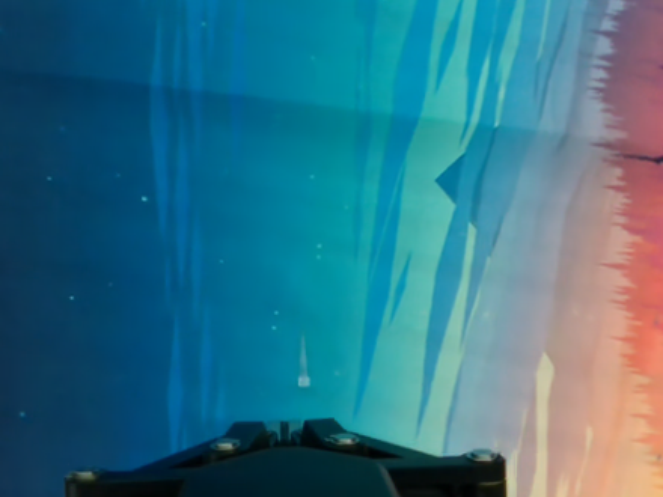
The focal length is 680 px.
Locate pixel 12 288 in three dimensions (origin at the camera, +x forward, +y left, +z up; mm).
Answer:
(345, 165, -21)

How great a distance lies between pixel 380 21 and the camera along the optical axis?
1.164ft

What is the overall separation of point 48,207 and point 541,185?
25.8cm

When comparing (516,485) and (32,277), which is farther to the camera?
(516,485)

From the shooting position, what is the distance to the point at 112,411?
353mm

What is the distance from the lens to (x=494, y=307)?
370 millimetres

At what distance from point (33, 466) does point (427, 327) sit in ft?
0.723

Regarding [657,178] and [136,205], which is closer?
[136,205]

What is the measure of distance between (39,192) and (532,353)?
27.3cm

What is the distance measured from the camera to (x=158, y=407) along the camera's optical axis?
35.5 cm

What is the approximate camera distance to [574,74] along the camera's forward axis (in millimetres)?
366

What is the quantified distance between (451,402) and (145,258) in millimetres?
180

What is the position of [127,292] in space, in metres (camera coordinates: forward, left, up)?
(0.350, 0.107, -0.023)

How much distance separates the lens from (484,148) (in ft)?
1.193

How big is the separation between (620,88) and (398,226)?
137mm

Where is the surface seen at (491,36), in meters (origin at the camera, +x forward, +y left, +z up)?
(0.361, -0.083, 0.110)

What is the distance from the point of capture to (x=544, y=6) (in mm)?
363

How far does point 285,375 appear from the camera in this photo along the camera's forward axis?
1.184 feet

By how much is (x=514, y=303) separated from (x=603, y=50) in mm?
140

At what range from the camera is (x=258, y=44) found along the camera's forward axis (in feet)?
1.146
